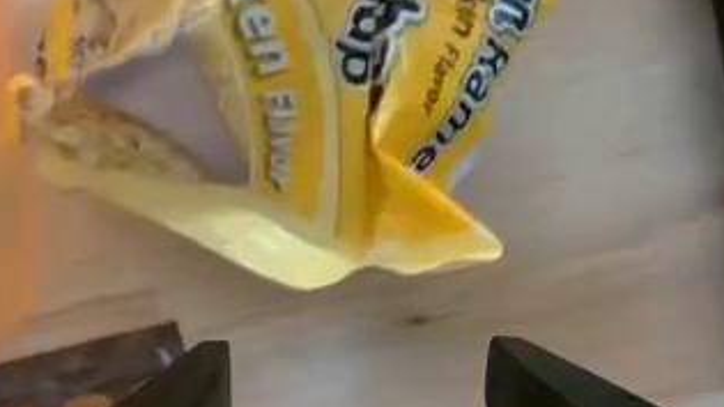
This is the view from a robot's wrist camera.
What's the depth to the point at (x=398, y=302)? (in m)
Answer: Somewhere near 0.193 m.
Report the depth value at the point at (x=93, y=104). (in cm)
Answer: It's 14.7 cm away.
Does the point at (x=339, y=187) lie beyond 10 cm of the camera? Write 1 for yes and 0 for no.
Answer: 1
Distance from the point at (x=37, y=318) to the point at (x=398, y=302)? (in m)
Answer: Roughly 0.096 m in a straight line.
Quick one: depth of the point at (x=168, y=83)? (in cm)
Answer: Approximately 14.0 cm.
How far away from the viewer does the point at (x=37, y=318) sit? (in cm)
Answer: About 19.4 cm.
